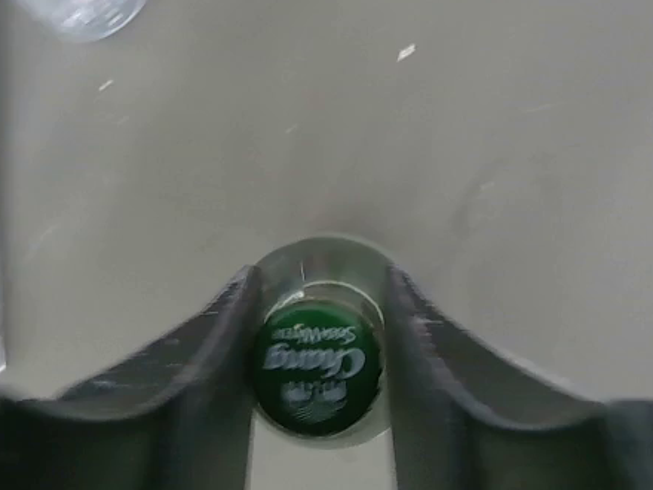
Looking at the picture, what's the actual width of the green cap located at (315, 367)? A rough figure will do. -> Somewhere near 1 inch.
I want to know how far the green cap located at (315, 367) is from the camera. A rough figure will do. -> Roughly 4 inches from the viewpoint.
